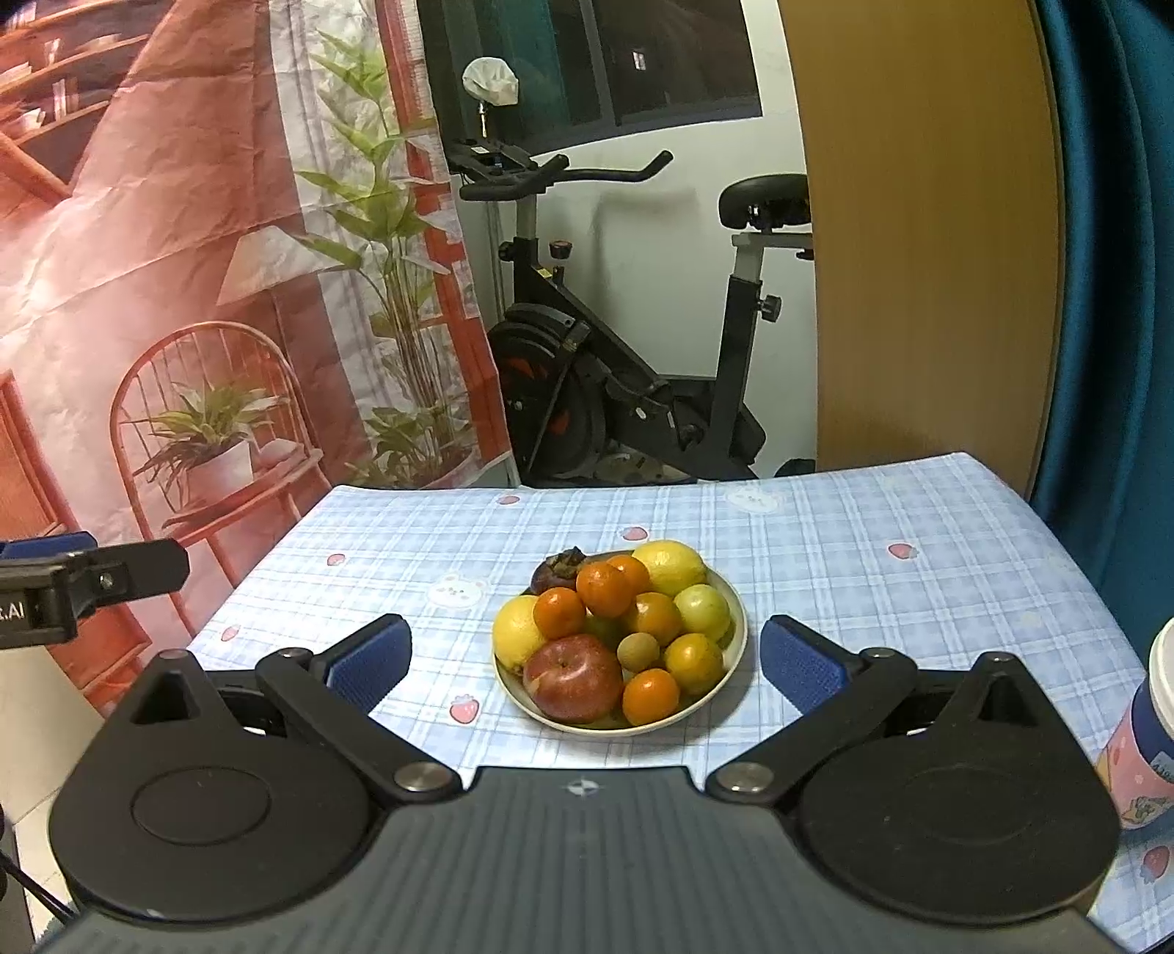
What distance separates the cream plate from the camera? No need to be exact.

approx. 39 centimetres

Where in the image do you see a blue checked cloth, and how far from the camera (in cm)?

844,541, 48 centimetres

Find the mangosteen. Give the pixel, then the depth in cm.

558,572, 43 centimetres

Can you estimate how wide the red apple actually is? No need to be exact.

approx. 6 centimetres

